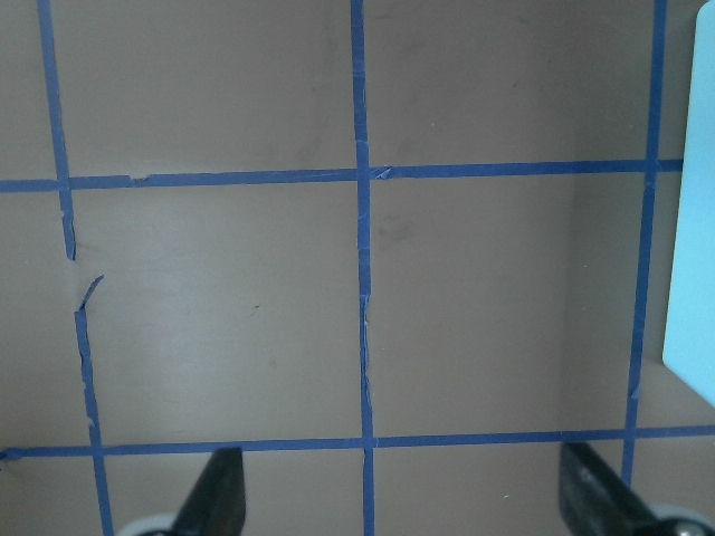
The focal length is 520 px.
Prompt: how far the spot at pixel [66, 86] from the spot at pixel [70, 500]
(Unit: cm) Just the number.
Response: 37.1

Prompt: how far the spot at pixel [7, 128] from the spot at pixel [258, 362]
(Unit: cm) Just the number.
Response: 28.1

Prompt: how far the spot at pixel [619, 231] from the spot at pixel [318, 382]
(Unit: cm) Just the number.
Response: 28.9

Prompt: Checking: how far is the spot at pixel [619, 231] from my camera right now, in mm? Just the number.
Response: 438

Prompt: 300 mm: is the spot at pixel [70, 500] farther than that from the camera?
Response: yes

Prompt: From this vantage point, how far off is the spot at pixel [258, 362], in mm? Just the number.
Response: 458

